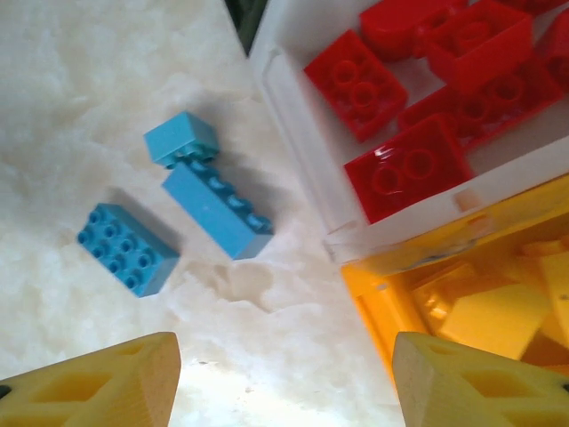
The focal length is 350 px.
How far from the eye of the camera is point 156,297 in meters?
0.236

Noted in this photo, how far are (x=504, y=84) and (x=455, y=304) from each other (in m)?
0.105

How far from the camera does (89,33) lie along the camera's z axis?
267mm

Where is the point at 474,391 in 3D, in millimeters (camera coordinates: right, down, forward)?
(34, 31, 61)

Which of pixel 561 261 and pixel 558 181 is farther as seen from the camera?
pixel 561 261

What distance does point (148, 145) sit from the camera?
0.208 m

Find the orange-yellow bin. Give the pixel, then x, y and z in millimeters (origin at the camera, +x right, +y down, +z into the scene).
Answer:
[372, 294], at (39, 34, 154)

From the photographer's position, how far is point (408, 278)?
176mm

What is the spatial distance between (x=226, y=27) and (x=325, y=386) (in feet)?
0.773

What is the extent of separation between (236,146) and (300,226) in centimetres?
6.7

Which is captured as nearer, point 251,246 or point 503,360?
point 503,360

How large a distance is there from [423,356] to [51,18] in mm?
355

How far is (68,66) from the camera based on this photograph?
10.69 inches

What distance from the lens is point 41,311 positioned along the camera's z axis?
26.6 centimetres

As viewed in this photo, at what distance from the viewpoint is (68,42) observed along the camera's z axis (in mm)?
273

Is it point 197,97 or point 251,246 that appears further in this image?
point 197,97

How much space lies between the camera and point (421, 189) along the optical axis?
153mm

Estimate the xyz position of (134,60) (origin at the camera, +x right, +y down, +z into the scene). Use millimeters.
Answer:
(-109, -115, 253)

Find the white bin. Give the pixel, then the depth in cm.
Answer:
[298, 152], 17.6 cm
